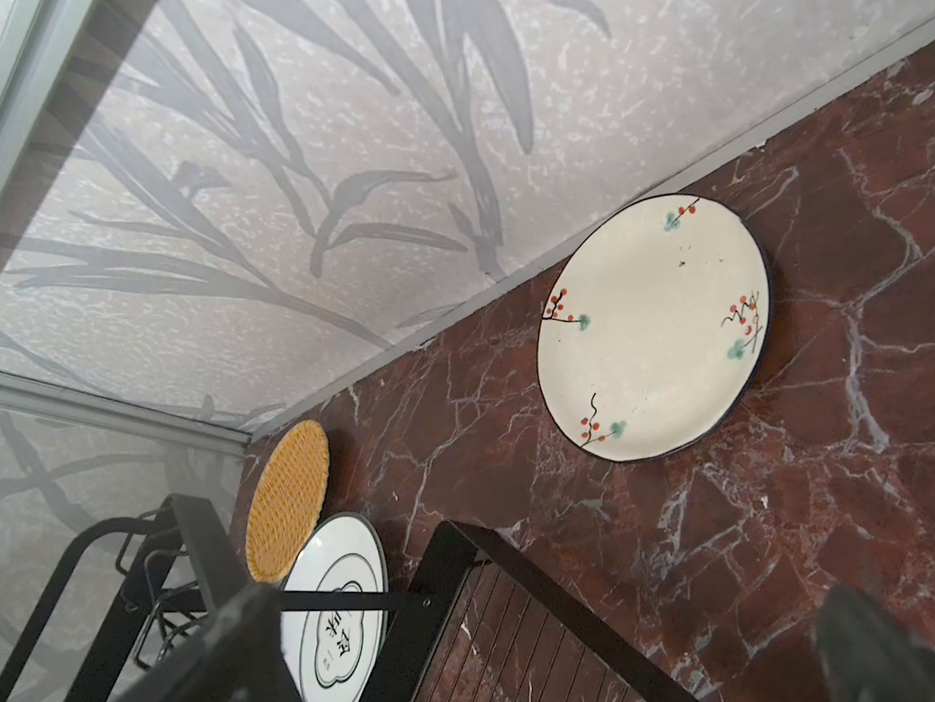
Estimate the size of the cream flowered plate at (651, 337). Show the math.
Real size ≈ 19.6 cm
Opposite edges: (579, 445), (728, 209)
Size in pixels = √((728 - 579)² + (445 - 209)²) = 279 px
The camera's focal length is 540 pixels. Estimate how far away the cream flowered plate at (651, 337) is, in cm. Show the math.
Depth = focal length · real size / size in pixels = 540 · 19.6 / 279 = 37.9 cm
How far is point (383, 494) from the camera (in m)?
0.572
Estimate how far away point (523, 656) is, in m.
0.392
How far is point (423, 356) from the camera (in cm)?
61.9
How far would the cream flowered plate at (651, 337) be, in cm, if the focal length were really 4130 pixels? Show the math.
Depth = focal length · real size / size in pixels = 4130 · 19.6 / 279 = 290.1 cm
